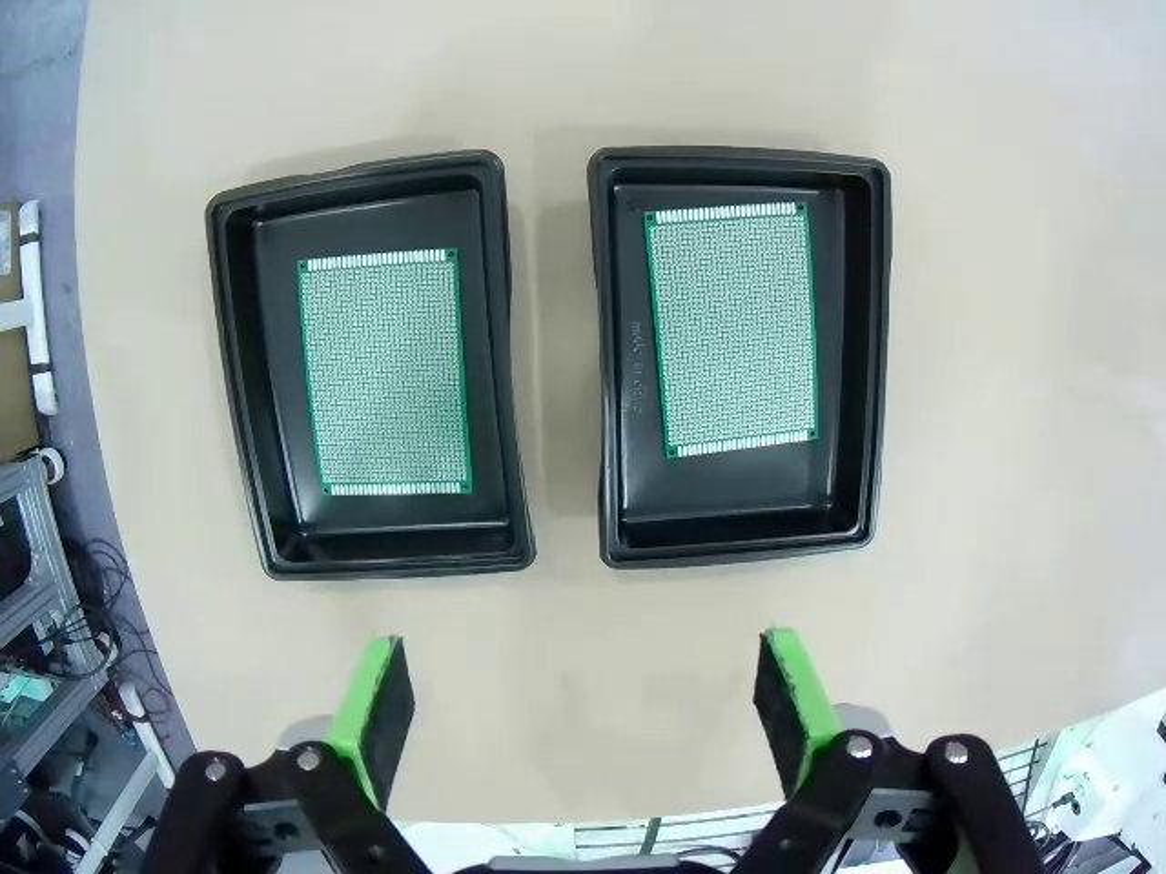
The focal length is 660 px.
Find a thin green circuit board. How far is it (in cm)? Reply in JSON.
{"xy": [731, 268], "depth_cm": 29.9}
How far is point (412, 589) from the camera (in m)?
0.34
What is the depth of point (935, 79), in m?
0.27
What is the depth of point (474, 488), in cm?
32.4
